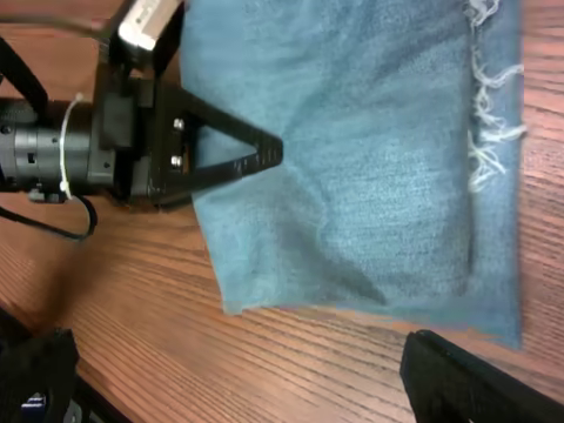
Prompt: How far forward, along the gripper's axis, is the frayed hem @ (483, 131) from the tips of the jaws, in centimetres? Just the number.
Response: 13.4

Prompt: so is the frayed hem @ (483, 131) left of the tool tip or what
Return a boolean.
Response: false

